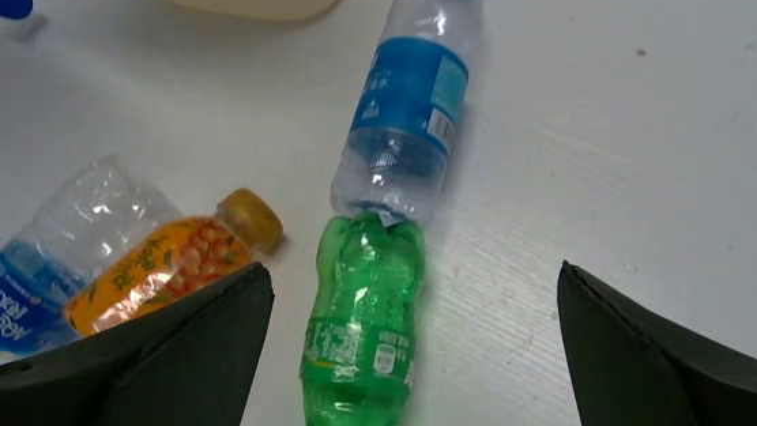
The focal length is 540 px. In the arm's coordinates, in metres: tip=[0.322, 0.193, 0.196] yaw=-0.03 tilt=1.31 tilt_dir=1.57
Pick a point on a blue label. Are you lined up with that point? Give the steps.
Blue label: pixel (413, 94)
Where the gripper would land, going straight down: (457, 369)
Error right in the image ≈ -0.020 m
Error up in the image ≈ 0.146 m
Image right, in the arm's axes = (cos(yaw), sin(yaw)) = (cos(-0.03), sin(-0.03)) = (1.000, -0.030)
Image up, in the arm's axes = (-sin(yaw), cos(yaw)) = (0.030, 1.000)
Move = error right · image right + error up · image up = -0.020 · (1.000, -0.030) + 0.146 · (0.030, 1.000) = (-0.016, 0.147) m
Target = tip + move = (0.322, 0.193) + (-0.016, 0.147) = (0.306, 0.340) m
Distance to move = √((-0.016)² + 0.147²) = 0.148 m
Lined up (within 0.02 m)? 0.148 ≥ 0.02, so no
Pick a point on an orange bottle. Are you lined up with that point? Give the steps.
Orange bottle: pixel (188, 253)
Where the gripper would land, going straight down: (457, 369)
Error right in the image ≈ -0.144 m
Error up in the image ≈ 0.054 m
Image right, in the arm's axes = (cos(yaw), sin(yaw)) = (cos(-0.03), sin(-0.03)) = (1.000, -0.030)
Image up, in the arm's axes = (-sin(yaw), cos(yaw)) = (0.030, 1.000)
Move = error right · image right + error up · image up = -0.144 · (1.000, -0.030) + 0.054 · (0.030, 1.000) = (-0.142, 0.058) m
Target = tip + move = (0.322, 0.193) + (-0.142, 0.058) = (0.180, 0.251) m
Distance to move = √((-0.142)² + 0.058²) = 0.153 m
Lined up (within 0.02 m)? 0.153 ≥ 0.02, so no
